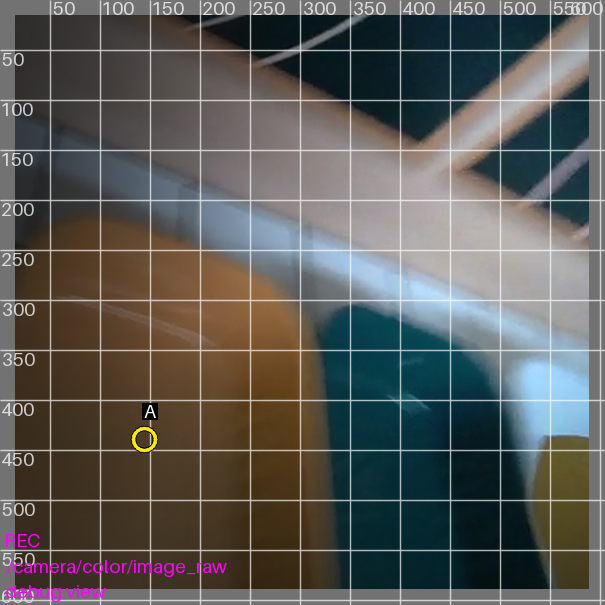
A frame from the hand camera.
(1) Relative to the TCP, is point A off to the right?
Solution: nope
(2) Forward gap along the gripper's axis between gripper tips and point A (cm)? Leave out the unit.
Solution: 19.3
